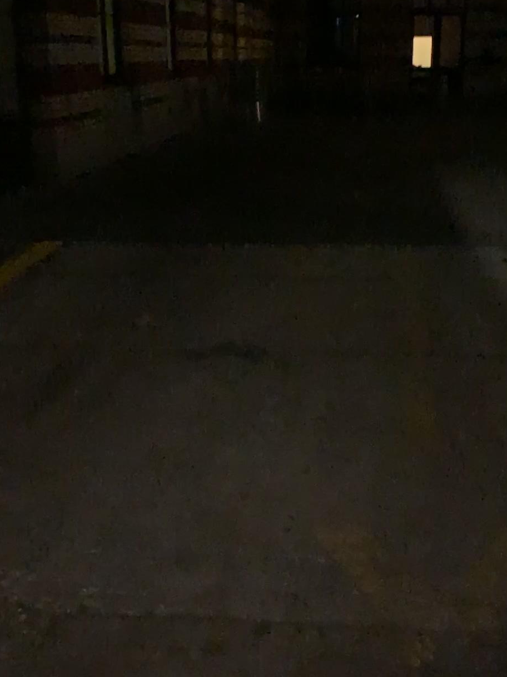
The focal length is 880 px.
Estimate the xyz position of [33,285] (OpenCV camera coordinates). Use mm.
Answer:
(-1212, -292, 4908)

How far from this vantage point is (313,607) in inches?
93.7

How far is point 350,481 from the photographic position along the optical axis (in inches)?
116

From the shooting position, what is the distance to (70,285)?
16.1 ft

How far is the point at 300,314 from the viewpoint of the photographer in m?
4.41

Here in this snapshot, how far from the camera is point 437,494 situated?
2.86 m

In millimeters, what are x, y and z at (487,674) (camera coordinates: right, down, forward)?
(554, 787, 2136)

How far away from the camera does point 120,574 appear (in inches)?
100

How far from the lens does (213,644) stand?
7.44 ft

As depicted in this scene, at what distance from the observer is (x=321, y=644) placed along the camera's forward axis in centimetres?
225

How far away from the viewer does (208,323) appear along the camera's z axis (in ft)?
14.2

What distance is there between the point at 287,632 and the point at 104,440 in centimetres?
122

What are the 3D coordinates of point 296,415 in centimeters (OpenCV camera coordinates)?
(16, 29, 342)

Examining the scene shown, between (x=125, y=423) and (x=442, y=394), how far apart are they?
1.25m

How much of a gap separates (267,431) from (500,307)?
173 cm
